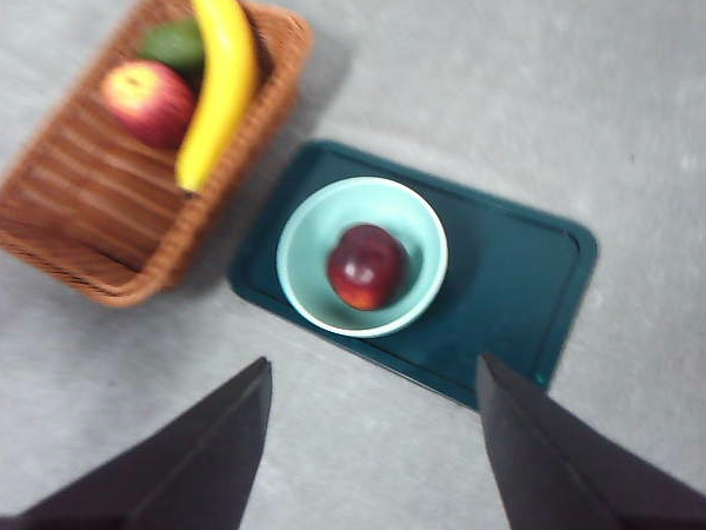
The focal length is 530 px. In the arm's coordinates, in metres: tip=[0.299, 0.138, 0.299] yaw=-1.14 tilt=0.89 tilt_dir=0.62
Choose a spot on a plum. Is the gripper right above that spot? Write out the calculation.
Plum: pixel (366, 265)
Spot straight below the gripper: (460, 478)
Error right in the image ≈ -0.051 m
Error up in the image ≈ 0.131 m
Image right, in the arm's axes = (cos(yaw), sin(yaw)) = (cos(-1.14), sin(-1.14)) = (0.418, -0.909)
Image up, in the arm's axes = (-sin(yaw), cos(yaw)) = (0.909, 0.418)
Move = error right · image right + error up · image up = -0.051 · (0.418, -0.909) + 0.131 · (0.909, 0.418) = (0.098, 0.101) m
New position = tip + move = (0.299, 0.138) + (0.098, 0.101) = (0.397, 0.239) m
Length of the move = √(0.098² + 0.101²) = 0.141 m
Lined up (within 0.02 m)? 0.141 ≥ 0.02, so no
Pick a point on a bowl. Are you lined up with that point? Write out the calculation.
Bowl: pixel (301, 273)
Spot straight below the gripper: (460, 478)
Error right in the image ≈ -0.104 m
Error up in the image ≈ 0.136 m
Image right, in the arm's axes = (cos(yaw), sin(yaw)) = (cos(-1.14), sin(-1.14)) = (0.418, -0.909)
Image up, in the arm's axes = (-sin(yaw), cos(yaw)) = (0.909, 0.418)
Move = error right · image right + error up · image up = -0.104 · (0.418, -0.909) + 0.136 · (0.909, 0.418) = (0.080, 0.151) m
New position = tip + move = (0.299, 0.138) + (0.080, 0.151) = (0.379, 0.289) m
Length of the move = √(0.080² + 0.151²) = 0.171 m
Lined up (within 0.02 m)? 0.171 ≥ 0.02, so no
